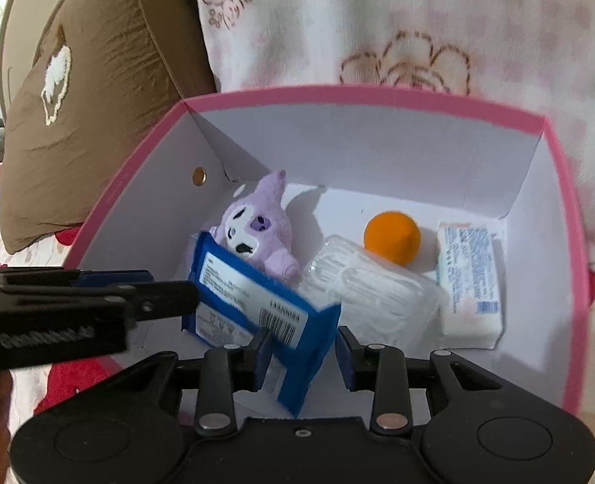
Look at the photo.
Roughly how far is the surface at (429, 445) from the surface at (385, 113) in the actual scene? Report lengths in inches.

7.6

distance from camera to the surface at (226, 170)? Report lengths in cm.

33.3

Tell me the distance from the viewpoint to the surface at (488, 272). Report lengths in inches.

7.0

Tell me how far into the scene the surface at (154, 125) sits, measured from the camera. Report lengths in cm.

29.4

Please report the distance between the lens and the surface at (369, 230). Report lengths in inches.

8.4

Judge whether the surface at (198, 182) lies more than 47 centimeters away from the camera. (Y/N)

N

